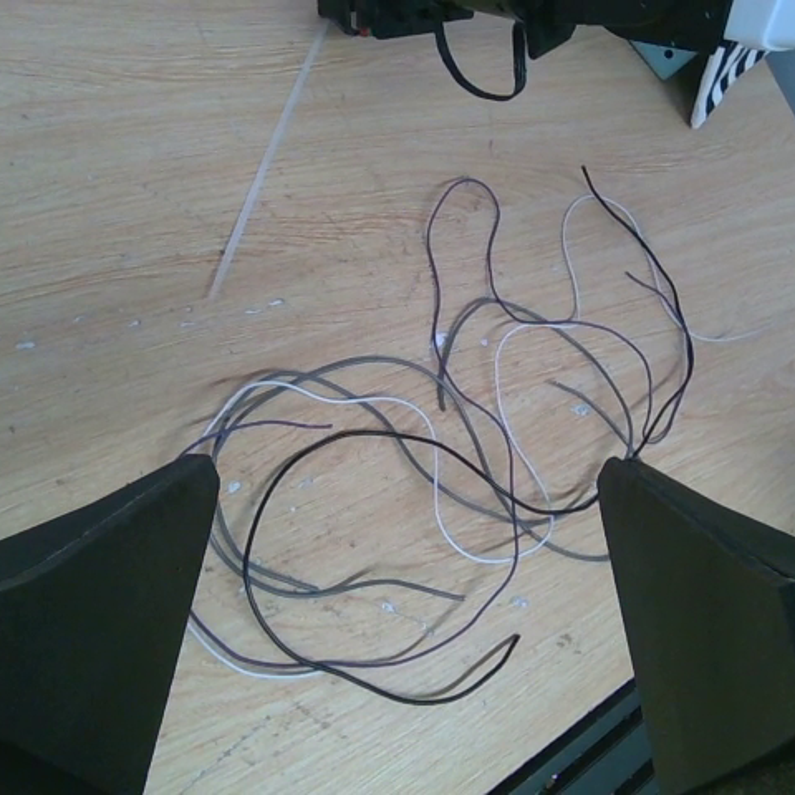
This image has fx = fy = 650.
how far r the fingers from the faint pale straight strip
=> 0.404 m
